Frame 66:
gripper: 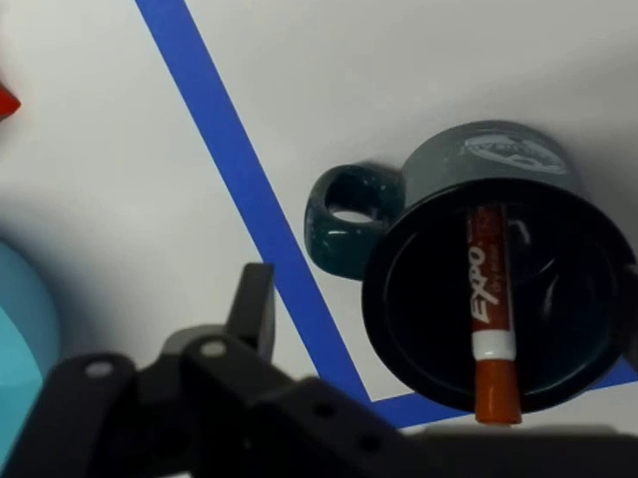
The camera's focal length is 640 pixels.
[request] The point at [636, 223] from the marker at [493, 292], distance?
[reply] about 10 cm
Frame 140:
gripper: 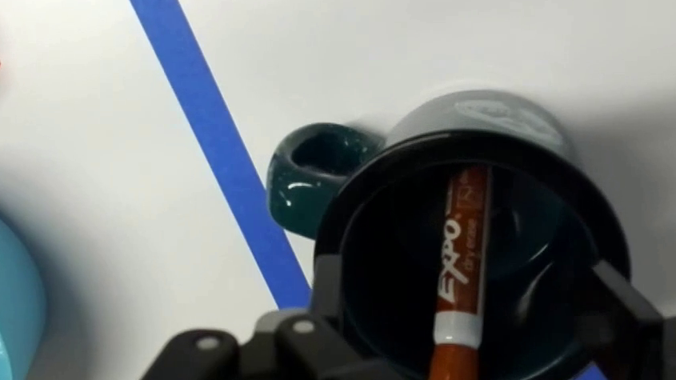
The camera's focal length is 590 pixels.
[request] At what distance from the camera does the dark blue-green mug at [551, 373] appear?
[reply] about 20 cm
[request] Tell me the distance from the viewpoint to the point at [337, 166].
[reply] about 25 cm
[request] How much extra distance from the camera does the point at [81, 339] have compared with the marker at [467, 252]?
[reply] about 16 cm
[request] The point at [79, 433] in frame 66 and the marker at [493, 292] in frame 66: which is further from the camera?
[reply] the marker at [493, 292] in frame 66
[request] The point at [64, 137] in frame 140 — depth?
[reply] about 32 cm
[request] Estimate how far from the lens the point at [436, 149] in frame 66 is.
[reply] about 29 cm
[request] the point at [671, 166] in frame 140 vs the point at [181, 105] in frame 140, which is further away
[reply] the point at [181, 105] in frame 140
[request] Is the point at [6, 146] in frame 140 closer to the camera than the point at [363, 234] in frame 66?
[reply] no
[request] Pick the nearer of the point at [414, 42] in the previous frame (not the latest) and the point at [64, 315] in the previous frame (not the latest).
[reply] the point at [414, 42] in the previous frame (not the latest)
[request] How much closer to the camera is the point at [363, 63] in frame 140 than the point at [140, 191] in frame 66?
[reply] 9 cm
